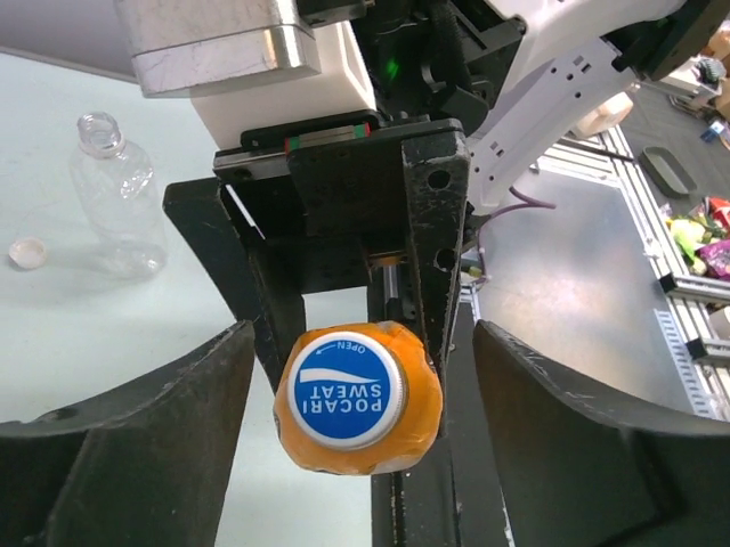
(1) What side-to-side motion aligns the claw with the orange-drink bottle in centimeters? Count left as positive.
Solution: 0.1
